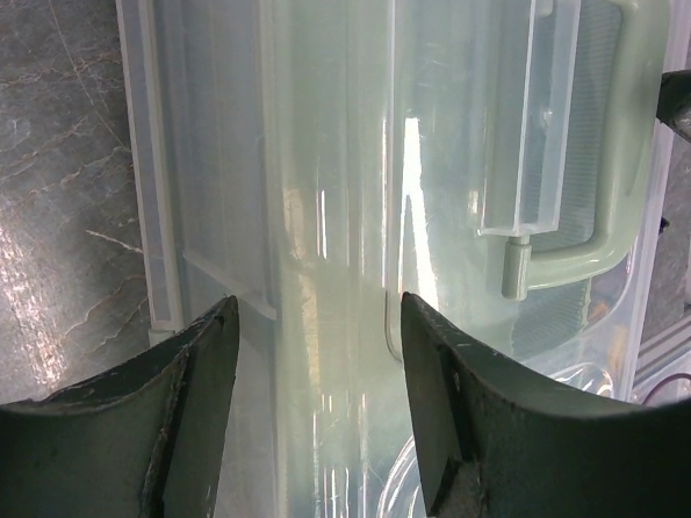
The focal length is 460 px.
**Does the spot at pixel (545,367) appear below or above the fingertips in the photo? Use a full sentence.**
In the photo, the spot at pixel (545,367) is below the fingertips.

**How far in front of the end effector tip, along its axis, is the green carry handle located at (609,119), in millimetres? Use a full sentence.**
Moving straight along its axis, the tool tip reaches the level of the green carry handle located at (609,119) after 51 millimetres.

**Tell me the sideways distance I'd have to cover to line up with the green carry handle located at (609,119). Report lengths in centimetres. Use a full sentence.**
The side-to-side move that centers the gripper on the green carry handle located at (609,119) is 9.9 centimetres to the right.

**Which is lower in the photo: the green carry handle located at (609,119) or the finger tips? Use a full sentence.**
In the photo, the finger tips appear lower than the green carry handle located at (609,119).

